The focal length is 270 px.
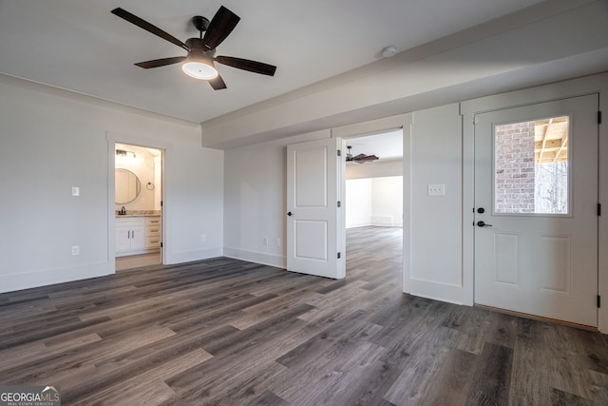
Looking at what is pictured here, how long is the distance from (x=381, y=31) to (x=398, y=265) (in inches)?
146

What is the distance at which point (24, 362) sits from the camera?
6.14 feet

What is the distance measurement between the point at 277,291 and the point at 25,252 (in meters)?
3.34

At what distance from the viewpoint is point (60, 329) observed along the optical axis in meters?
2.39

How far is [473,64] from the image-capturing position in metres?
2.40

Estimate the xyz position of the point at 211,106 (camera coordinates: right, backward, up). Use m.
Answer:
(-1.44, -4.18, 1.49)

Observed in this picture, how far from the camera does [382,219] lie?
1274 cm

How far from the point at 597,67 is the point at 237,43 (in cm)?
304

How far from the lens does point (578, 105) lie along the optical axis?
241cm

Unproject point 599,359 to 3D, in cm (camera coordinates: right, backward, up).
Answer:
(211, -192, -112)

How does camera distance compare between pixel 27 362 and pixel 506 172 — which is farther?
pixel 506 172

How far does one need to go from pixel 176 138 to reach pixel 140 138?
0.63m

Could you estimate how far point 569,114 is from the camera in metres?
2.45

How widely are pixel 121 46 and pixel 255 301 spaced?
290 centimetres

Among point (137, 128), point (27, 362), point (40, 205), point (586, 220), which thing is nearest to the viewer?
point (27, 362)

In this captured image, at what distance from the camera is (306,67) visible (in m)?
2.92

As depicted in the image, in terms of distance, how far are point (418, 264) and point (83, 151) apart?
16.3ft

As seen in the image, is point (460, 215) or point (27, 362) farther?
point (460, 215)

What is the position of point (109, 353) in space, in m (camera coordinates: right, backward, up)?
(-1.45, -2.01, -1.12)

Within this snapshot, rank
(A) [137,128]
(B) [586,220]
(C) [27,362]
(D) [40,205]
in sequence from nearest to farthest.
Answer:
1. (C) [27,362]
2. (B) [586,220]
3. (D) [40,205]
4. (A) [137,128]

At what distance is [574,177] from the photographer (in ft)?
8.00

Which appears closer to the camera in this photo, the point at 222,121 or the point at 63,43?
the point at 63,43

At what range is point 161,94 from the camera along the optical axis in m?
3.68
